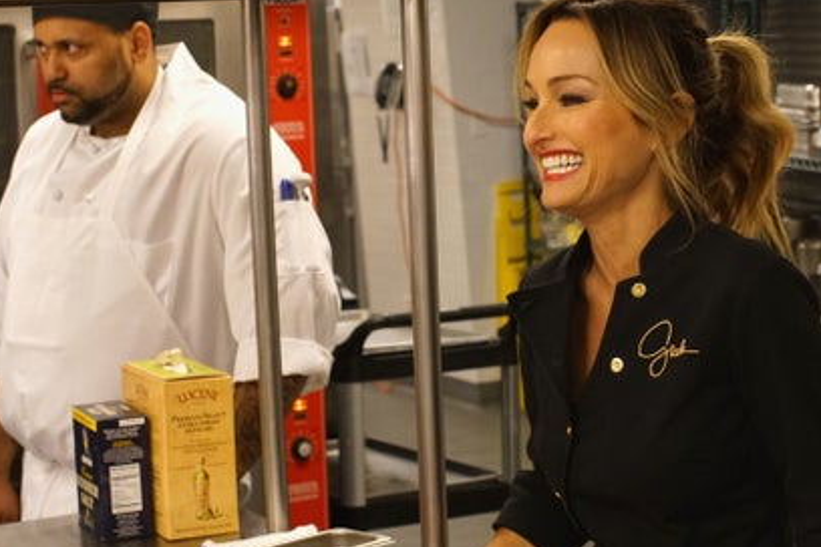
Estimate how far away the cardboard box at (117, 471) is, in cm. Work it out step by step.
Edge pixels: (109, 401), (118, 542)
True span ≈ 21.1 cm
Apparent span = sqrt((118 - 109)^2 + (542 - 401)^2) = 141 px
Focal length ≈ 1780 px
Distance = focal length * true span / apparent span = 1780 * 21.1 / 141 = 266.4 cm
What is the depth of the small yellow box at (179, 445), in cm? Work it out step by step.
Edge pixels: (173, 349), (190, 539)
True span ≈ 28.2 cm
Apparent span = sqrt((190 - 173)^2 + (539 - 349)^2) = 191 px
Distance = focal length * true span / apparent span = 1780 * 28.2 / 191 = 262.8 cm
